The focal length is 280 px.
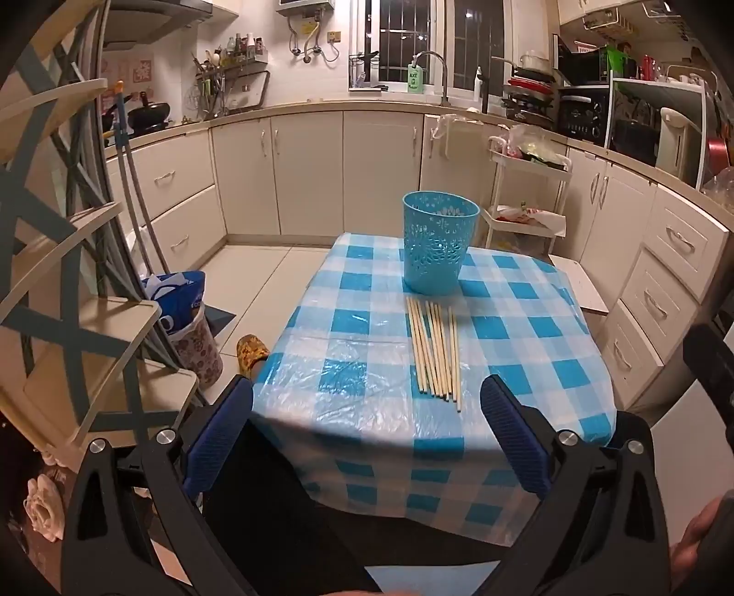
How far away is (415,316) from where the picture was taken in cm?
45.1

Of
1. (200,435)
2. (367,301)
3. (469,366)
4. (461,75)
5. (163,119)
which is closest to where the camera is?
(200,435)

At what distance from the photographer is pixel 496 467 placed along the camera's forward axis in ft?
1.018

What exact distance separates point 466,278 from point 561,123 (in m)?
1.592

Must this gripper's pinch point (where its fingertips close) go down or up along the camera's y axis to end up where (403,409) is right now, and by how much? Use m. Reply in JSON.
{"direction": "down", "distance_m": 0.096}

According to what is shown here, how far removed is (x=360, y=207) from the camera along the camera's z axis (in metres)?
1.395

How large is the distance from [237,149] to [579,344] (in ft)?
5.315

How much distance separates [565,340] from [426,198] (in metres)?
0.363

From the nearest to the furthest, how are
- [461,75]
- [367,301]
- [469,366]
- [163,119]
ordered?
[469,366] → [367,301] → [163,119] → [461,75]

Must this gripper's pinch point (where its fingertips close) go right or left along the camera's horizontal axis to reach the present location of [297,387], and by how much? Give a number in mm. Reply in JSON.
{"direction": "left", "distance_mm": 84}

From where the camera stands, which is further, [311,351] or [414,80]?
[414,80]

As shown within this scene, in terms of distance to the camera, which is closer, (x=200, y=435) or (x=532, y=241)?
(x=200, y=435)

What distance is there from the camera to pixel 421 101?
4.803ft

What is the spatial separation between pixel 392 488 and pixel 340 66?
205.3 centimetres

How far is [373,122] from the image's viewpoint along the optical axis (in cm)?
112.7

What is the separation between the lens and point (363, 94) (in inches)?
57.90

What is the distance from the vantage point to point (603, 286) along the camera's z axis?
82.2 centimetres

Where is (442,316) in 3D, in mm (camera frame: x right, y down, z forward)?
(129, 30, 456)

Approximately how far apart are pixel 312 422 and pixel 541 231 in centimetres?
121.1

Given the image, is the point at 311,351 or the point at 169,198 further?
the point at 169,198

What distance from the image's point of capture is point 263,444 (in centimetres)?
32.9

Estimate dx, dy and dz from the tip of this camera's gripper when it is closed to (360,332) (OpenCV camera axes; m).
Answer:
(-0.007, 0.016, 0.289)

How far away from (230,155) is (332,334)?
54.16 inches

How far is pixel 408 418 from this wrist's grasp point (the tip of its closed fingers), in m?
0.207

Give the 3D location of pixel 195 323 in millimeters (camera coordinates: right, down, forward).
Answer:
(-472, 71, 683)

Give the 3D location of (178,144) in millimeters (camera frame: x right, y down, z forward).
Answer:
(-883, -724, 970)

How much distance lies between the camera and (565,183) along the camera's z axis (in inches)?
37.22
